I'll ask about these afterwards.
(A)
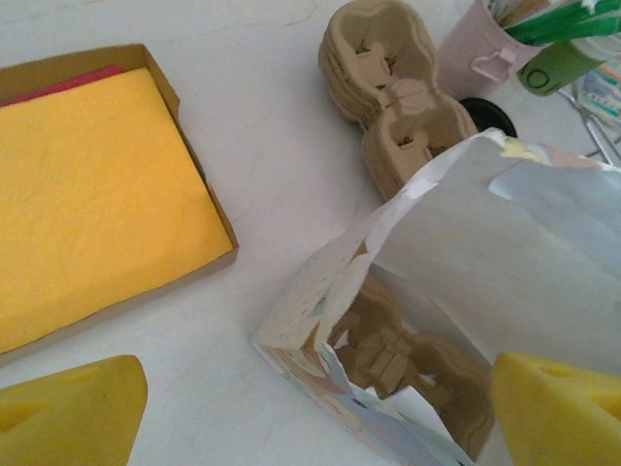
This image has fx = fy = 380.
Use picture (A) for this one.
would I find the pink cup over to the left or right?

right

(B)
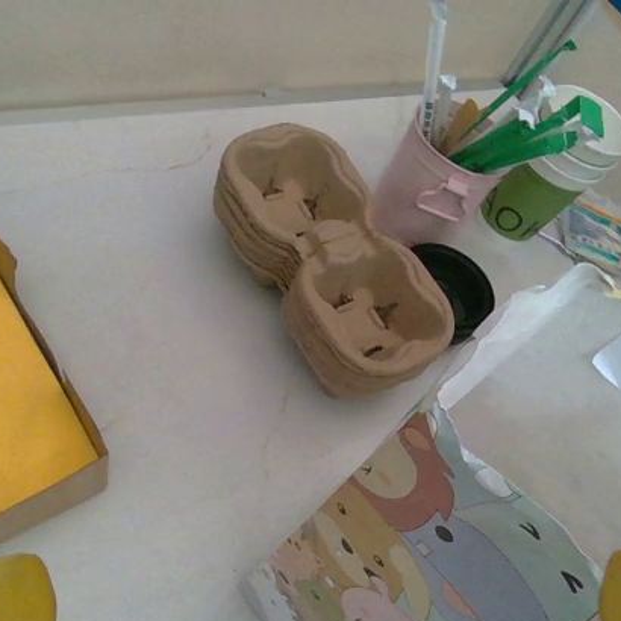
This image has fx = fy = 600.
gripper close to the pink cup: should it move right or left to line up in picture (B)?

right

